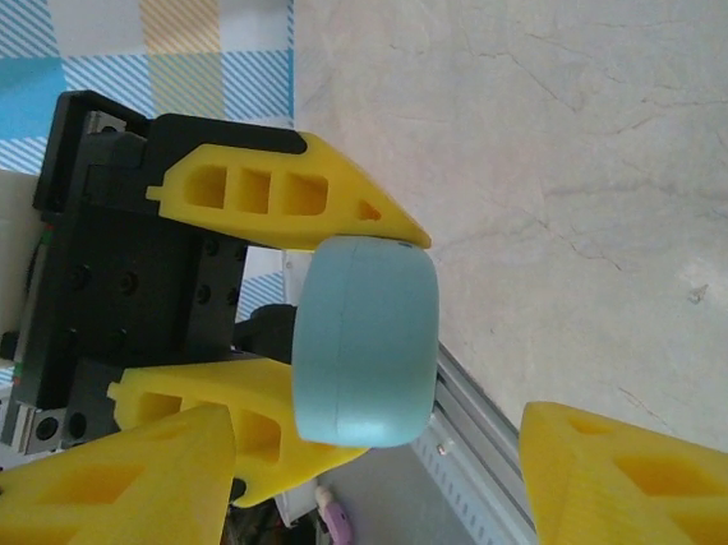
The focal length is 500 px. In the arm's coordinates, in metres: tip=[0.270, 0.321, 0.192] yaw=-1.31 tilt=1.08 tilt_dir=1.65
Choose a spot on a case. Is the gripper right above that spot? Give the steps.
Case: pixel (367, 341)
Going straight down, the gripper lands at: (375, 429)
Offset right in the picture ≈ -0.004 m
Offset up in the picture ≈ 0.016 m
Picture right, in the arm's axes = (cos(yaw), sin(yaw)) = (cos(-1.31), sin(-1.31)) = (0.258, -0.966)
Picture up, in the arm's axes = (-sin(yaw), cos(yaw)) = (0.966, 0.258)
Move = offset right · picture right + offset up · picture up = -0.004 · (0.258, -0.966) + 0.016 · (0.966, 0.258) = (0.014, 0.008) m
Goal = tip + move = (0.270, 0.321) + (0.014, 0.008) = (0.284, 0.329) m
Length of the move = √(0.014² + 0.008²) = 0.016 m
Lined up (within 0.02 m)? 0.016 < 0.02, so yes
